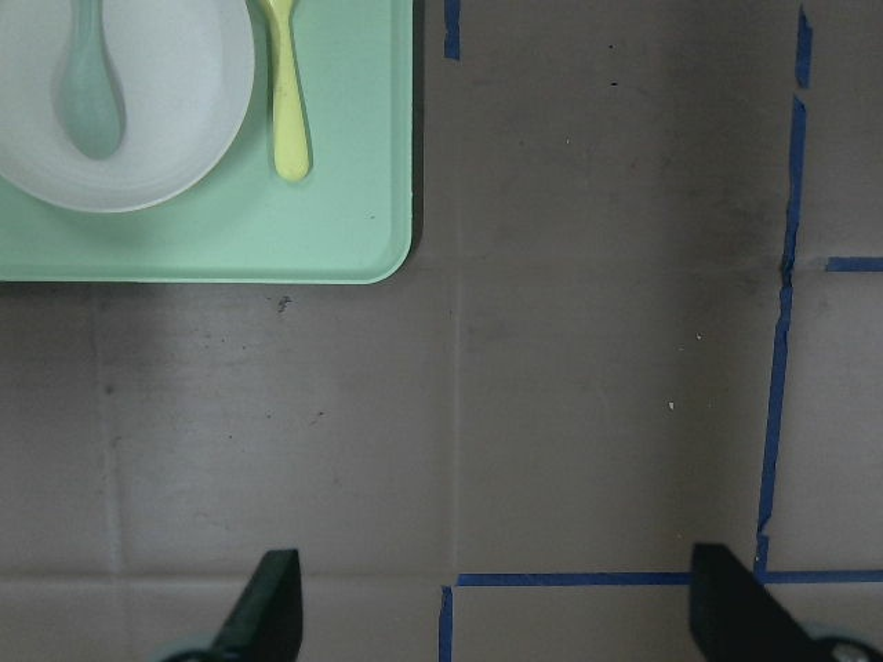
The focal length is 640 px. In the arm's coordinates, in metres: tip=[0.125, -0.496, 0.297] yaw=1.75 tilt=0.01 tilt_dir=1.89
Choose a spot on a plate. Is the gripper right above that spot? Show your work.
Plate: pixel (180, 82)
Where the gripper would land: (458, 374)
Gap right in the picture ≈ -0.181 m
Gap up in the picture ≈ 0.201 m
Picture right, in the arm's axes = (cos(yaw), sin(yaw)) = (cos(1.75), sin(1.75)) = (-0.178, 0.984)
Picture up, in the arm's axes = (-sin(yaw), cos(yaw)) = (-0.984, -0.178)
Move = gap right · picture right + gap up · picture up = -0.181 · (-0.178, 0.984) + 0.201 · (-0.984, -0.178) = (-0.166, -0.214) m
Goal = tip + move = (0.125, -0.496) + (-0.166, -0.214) = (-0.041, -0.710) m
Length of the move = √((-0.166)² + (-0.214)²) = 0.271 m
Lined up (within 0.02 m)? 0.271 ≥ 0.02, so no
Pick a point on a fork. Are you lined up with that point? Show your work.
Fork: pixel (284, 98)
Where the gripper would land: (458, 374)
Gap right in the picture ≈ -0.111 m
Gap up in the picture ≈ 0.189 m
Picture right, in the arm's axes = (cos(yaw), sin(yaw)) = (cos(1.75), sin(1.75)) = (-0.178, 0.984)
Picture up, in the arm's axes = (-sin(yaw), cos(yaw)) = (-0.984, -0.178)
Move = gap right · picture right + gap up · picture up = -0.111 · (-0.178, 0.984) + 0.189 · (-0.984, -0.178) = (-0.166, -0.143) m
Goal = tip + move = (0.125, -0.496) + (-0.166, -0.143) = (-0.041, -0.639) m
Length of the move = √((-0.166)² + (-0.143)²) = 0.219 m
Lined up (within 0.02 m)? 0.219 ≥ 0.02, so no
